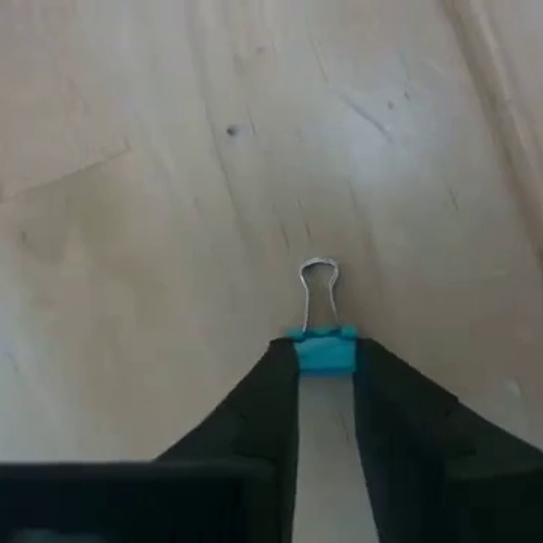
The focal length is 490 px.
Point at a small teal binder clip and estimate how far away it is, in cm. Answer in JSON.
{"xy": [325, 344], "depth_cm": 10.4}
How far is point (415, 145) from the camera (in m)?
0.10
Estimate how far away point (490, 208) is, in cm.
10.4
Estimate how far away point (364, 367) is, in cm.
9.1
